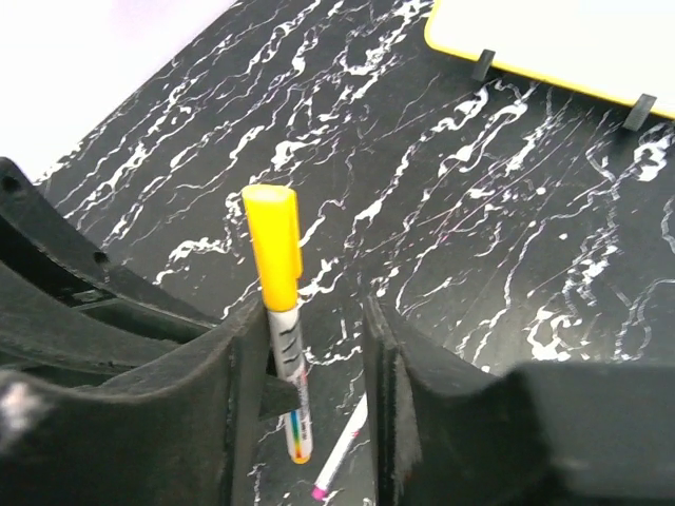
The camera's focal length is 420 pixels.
Give me the range from the camera to the cap @ [273, 248]. Measure in centimeters.

Roughly 11.6 centimeters.

Give me the range from the camera to the pen @ [290, 369]. Measure in centimeters.

Roughly 15.0 centimeters.

Depth reading at pixel [36, 43], in centimeters?

Roughly 46.8 centimeters.

Of the two, pixel [574, 67] and pixel [69, 364], which one is farther back?

Pixel [574, 67].

